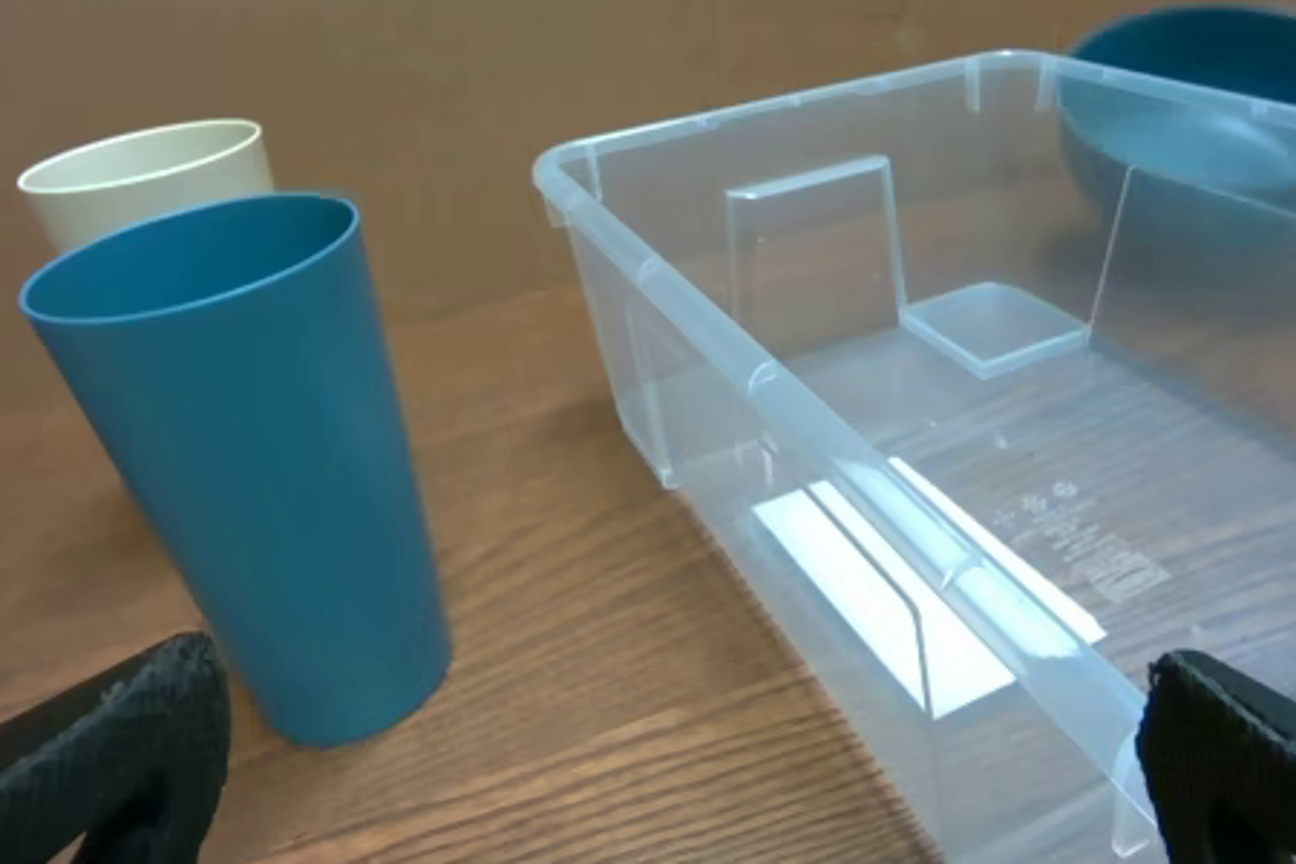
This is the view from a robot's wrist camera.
the dark blue tall cup at pixel (205, 318) maximum length (centimeters):
17.8
the dark blue tall cup at pixel (205, 318) est. width (centimeters):
7.6
direct distance the blue bowl at pixel (1274, 56)–the container at pixel (1044, 453) (centimeters):
28.0
